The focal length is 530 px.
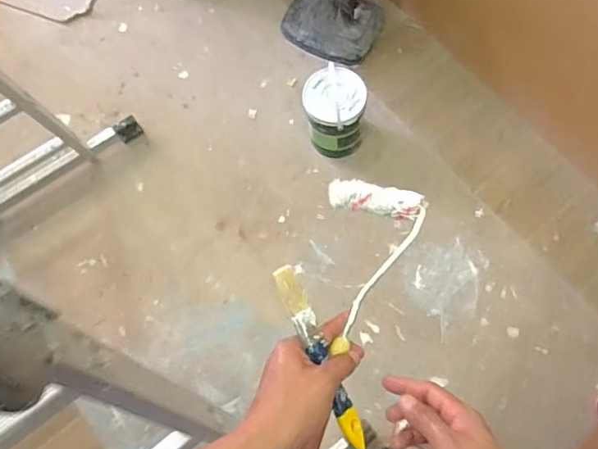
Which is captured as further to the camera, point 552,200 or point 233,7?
point 233,7

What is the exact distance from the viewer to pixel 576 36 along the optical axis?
1483mm

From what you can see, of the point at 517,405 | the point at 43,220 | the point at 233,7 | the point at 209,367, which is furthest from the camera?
the point at 233,7

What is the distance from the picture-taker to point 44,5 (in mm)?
1919

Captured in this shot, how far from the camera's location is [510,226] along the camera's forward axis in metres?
1.513

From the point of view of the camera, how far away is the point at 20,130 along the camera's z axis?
1.680 metres

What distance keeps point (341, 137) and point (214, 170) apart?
0.419m

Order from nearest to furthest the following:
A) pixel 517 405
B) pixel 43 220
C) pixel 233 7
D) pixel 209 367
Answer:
pixel 517 405
pixel 209 367
pixel 43 220
pixel 233 7

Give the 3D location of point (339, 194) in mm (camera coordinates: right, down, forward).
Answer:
(48, -34, 610)

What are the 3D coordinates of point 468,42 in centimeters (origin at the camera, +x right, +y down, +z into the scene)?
(56.6, -60.4, 171.9)

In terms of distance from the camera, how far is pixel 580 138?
1.556 meters

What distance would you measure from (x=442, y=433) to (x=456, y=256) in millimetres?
1135

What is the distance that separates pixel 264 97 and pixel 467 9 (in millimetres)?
712

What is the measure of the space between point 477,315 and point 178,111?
1.128 metres

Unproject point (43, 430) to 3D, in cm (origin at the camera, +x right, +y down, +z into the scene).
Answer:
(-63.5, 52.0, 136.4)

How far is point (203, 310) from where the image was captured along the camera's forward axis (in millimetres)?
1502

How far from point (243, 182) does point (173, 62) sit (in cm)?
51.3

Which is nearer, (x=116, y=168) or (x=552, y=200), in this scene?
(x=552, y=200)

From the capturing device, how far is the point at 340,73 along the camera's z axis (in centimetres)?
143.6

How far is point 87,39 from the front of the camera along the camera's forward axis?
6.189ft

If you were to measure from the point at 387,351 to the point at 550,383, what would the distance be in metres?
0.436

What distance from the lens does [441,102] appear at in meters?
1.668
